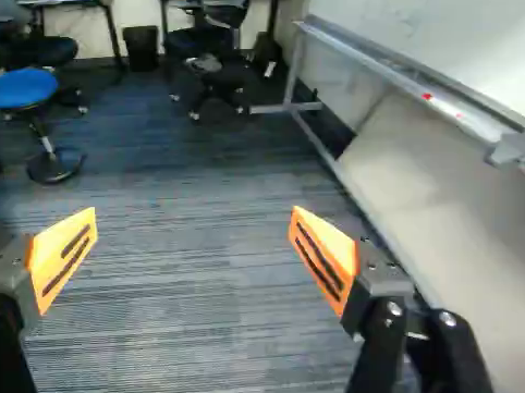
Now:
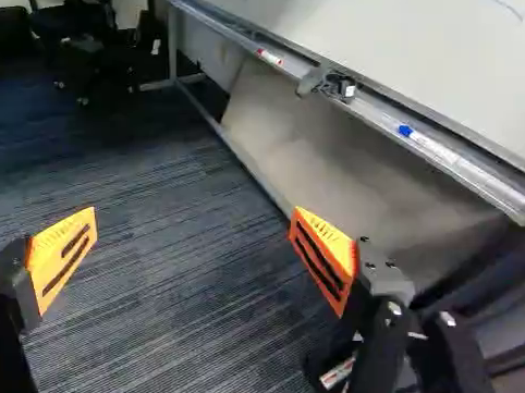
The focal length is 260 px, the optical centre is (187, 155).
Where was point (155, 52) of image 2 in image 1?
[267, 74]
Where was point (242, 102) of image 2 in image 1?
[373, 145]
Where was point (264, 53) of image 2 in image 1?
[433, 100]
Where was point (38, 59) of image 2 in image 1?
[160, 72]
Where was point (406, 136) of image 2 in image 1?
out of view
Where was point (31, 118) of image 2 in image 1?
[148, 125]
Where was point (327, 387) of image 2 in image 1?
out of view
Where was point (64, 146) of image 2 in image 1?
[174, 157]
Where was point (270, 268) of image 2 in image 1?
hidden
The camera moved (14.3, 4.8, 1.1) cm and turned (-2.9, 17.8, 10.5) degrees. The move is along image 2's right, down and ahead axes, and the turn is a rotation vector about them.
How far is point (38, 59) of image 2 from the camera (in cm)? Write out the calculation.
Same point in image 1: (160, 72)
Lens distortion: small
With the camera's turn undone = (160, 72) rotated by (2.9, -17.8, -10.5) degrees = (53, 63)
Parallax in x = 53 − 38 = 15 px
Pixels from centre = 53 − 187 = -134 px
Depth = (focal length × move right − pixels from centre × move ahead) ÷ parallax = (260 × 14.3 − (-134) × 1.1) ÷ 15 = (3718 − (-147.4)) ÷ 15 = 3865.4 ÷ 15 = 257.7 cm
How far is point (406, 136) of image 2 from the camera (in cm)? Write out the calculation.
Same point in image 1: out of view, so can't triangulate
Depth ≈ 55.0 cm
